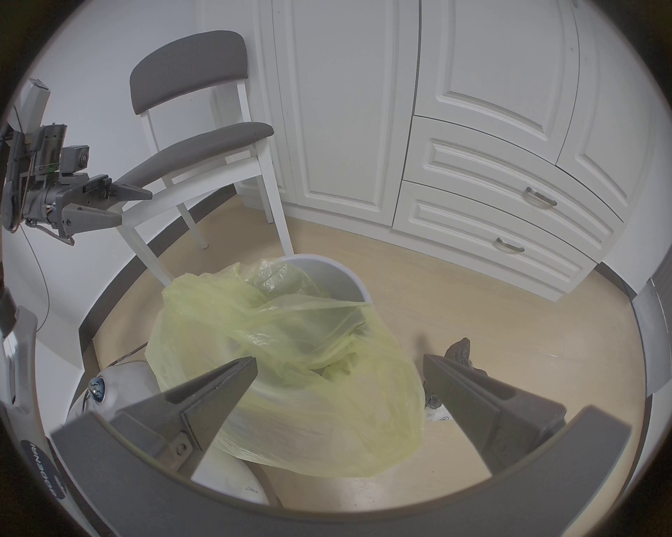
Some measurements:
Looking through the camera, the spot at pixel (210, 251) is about 27.7 in away.
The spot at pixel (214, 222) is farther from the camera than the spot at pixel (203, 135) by 23.5 in.
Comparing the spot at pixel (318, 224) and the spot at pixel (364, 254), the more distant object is the spot at pixel (318, 224).
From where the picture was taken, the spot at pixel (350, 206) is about 24.9 in away.
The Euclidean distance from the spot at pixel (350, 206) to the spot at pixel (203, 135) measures 19.4 in.
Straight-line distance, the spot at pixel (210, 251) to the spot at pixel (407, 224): 31.9 in.
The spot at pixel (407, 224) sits 22.9 in from the camera.
